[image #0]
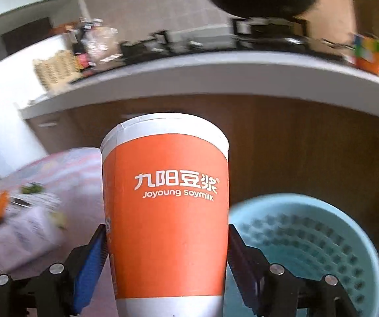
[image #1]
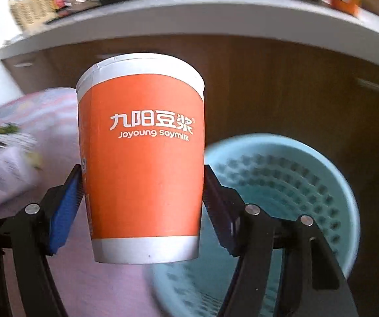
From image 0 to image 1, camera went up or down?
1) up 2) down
2
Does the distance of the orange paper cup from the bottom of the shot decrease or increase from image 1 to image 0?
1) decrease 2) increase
1
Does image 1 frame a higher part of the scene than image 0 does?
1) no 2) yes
1
